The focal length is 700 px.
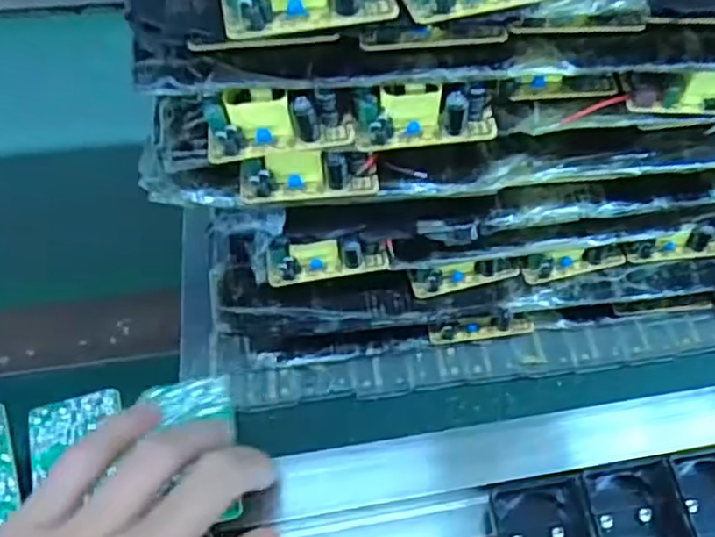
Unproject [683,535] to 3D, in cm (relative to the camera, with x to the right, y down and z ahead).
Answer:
(14.5, 11.9, 29.3)

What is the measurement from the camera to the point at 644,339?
1.360 feet

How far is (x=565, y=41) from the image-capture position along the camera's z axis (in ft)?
1.003

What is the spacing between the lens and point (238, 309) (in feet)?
1.308

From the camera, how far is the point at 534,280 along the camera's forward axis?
0.398 metres

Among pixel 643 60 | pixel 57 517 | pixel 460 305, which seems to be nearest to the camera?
pixel 57 517

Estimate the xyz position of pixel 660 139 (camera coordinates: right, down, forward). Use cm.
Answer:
(15.7, -6.7, 34.9)

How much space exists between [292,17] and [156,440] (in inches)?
6.40

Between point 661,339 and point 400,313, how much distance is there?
0.166m

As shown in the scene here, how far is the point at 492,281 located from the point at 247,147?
16.6 centimetres

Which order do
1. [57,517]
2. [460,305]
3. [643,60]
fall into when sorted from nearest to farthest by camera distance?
1. [57,517]
2. [643,60]
3. [460,305]

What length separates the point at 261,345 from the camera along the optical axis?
42.0cm

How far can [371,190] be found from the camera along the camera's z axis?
1.093 feet

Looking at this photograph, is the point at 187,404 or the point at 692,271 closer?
the point at 187,404

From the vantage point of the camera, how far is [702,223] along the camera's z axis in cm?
39.5

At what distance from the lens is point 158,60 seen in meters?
0.305

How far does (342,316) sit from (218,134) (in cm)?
13.2

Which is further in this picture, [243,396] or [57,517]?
[243,396]

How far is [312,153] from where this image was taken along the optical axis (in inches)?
12.76

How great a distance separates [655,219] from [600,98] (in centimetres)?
11.0

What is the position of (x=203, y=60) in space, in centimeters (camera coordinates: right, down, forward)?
(-6.4, -8.8, 30.7)

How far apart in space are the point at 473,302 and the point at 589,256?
0.075 metres

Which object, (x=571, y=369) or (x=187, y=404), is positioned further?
(x=571, y=369)
